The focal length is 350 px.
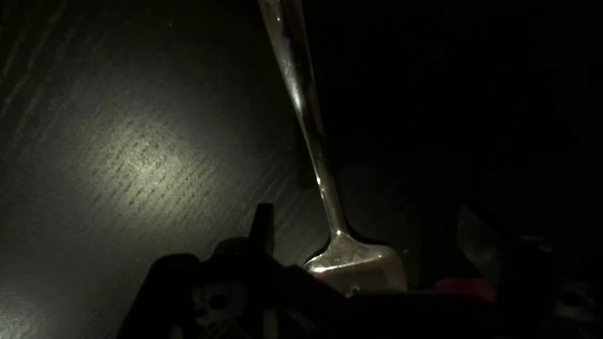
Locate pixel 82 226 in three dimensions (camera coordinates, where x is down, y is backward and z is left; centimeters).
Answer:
(3.2, -20.0, 12.8)

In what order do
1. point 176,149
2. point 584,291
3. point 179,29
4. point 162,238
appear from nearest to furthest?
1. point 584,291
2. point 179,29
3. point 176,149
4. point 162,238

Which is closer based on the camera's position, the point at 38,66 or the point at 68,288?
the point at 38,66

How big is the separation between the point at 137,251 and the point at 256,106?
11.5cm

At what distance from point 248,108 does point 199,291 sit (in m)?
0.096

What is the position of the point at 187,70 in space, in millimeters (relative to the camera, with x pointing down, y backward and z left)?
(-49, -167, 56)

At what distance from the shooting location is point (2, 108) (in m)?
0.175

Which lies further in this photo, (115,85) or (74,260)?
(74,260)

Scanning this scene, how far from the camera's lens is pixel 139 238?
0.663 feet

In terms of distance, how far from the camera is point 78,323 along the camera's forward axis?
0.743 ft

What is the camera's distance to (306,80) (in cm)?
16.8

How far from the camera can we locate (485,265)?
0.451ft

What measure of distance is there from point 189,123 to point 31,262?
136 millimetres

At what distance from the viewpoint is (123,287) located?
8.49 inches

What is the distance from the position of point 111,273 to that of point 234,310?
0.135 m

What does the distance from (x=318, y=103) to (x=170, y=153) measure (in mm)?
82

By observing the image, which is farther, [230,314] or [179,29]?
[179,29]

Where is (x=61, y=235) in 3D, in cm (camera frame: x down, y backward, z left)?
(3.7, -20.1, 14.1)

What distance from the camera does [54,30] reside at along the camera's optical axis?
16.1 cm

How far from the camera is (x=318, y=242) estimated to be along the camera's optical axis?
0.668 ft

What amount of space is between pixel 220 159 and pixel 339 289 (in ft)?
0.345

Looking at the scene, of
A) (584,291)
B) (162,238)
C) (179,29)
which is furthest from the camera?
(162,238)

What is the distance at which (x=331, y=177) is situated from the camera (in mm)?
185
